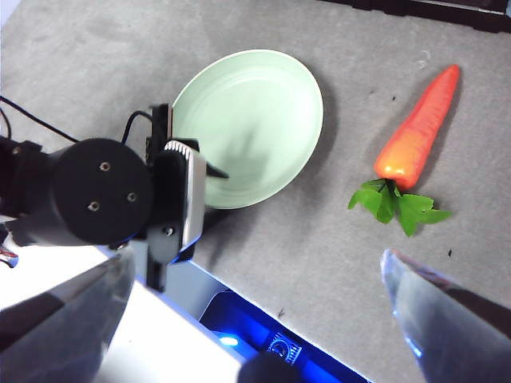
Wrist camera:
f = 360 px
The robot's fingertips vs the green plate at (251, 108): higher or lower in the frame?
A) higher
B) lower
B
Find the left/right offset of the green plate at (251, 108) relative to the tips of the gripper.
0.5 inches left.
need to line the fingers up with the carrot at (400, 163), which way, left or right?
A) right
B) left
A
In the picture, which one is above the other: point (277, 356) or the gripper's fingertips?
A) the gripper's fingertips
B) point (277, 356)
A
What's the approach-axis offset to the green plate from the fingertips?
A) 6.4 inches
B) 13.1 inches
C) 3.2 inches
B
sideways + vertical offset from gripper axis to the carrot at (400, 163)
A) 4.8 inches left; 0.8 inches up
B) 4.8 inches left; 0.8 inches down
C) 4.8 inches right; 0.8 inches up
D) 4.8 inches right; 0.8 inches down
D
